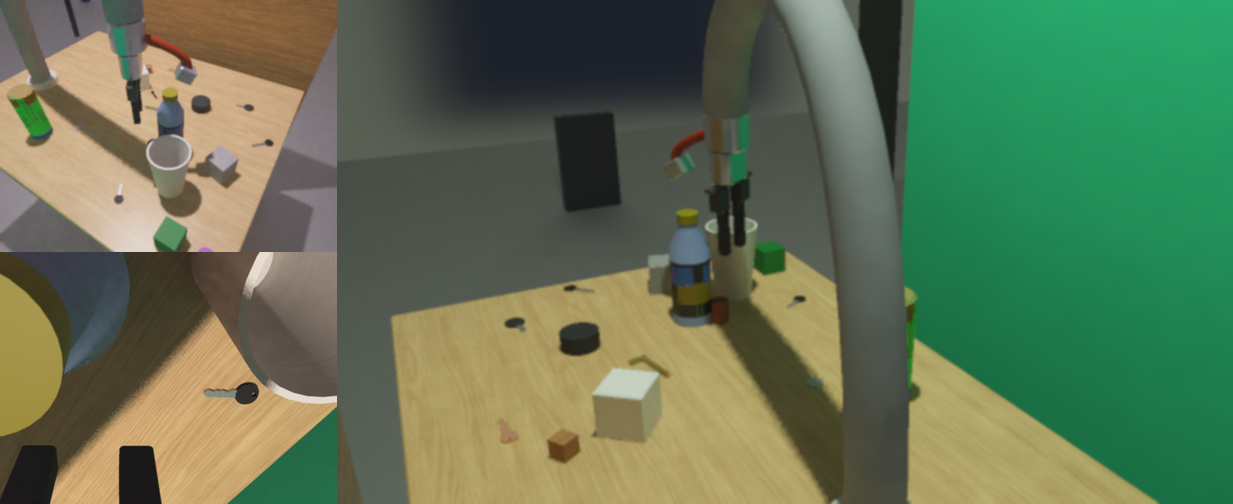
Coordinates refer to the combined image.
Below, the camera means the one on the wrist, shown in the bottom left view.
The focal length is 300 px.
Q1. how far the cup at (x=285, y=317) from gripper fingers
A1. 12.8 centimeters

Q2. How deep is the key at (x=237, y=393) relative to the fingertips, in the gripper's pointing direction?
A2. 11.3 centimeters

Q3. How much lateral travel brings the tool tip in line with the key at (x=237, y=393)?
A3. Right 10.6 centimeters

